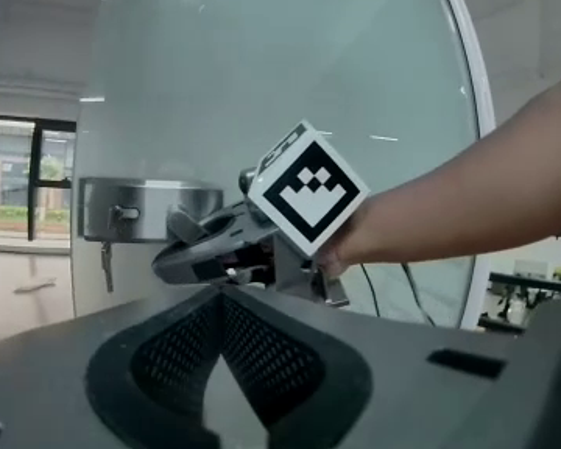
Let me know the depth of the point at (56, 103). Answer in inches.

approximately 73.2 inches

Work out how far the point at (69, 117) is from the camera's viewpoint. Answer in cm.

approximately 202.3 centimeters

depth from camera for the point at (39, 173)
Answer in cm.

approximately 203.0 centimeters

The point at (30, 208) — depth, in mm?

approximately 2023 millimeters

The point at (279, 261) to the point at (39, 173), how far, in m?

approximately 3.687 meters

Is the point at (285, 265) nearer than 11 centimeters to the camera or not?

no

